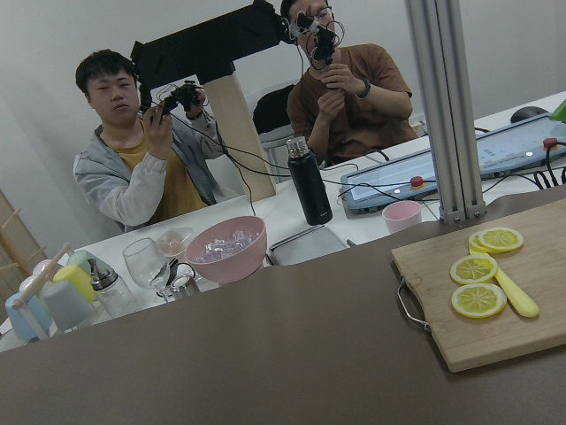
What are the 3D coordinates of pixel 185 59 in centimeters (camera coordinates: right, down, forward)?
(-27.4, -43.2, 114.7)

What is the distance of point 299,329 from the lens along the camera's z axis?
1.928 feet

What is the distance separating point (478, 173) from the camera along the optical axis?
64.4 centimetres

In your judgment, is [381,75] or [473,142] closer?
[473,142]

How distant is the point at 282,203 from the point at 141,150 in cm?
59.8

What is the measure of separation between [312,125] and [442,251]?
116.8 cm

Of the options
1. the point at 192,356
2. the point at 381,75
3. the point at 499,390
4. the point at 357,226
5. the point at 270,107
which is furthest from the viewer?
the point at 270,107

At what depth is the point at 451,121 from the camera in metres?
0.607

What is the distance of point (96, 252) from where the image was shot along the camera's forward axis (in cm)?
138.6

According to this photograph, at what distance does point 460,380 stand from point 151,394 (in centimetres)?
40.1

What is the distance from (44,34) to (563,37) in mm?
2939

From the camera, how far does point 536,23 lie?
2346 mm

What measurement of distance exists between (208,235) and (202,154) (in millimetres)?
720

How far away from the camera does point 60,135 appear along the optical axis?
2467 mm

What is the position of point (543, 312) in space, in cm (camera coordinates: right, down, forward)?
(29.0, 10.9, 45.8)

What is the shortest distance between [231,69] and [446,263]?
844 millimetres

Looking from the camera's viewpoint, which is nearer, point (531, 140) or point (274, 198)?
point (531, 140)

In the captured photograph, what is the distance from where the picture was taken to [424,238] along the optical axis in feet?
2.194

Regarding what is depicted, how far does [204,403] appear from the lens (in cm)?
52.7

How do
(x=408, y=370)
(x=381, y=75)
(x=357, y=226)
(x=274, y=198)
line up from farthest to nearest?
(x=381, y=75) > (x=274, y=198) > (x=357, y=226) > (x=408, y=370)

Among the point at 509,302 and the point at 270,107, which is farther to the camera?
the point at 270,107

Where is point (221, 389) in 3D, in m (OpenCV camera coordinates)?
(-0.081, 0.228, 0.539)

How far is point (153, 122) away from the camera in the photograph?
1.219 metres
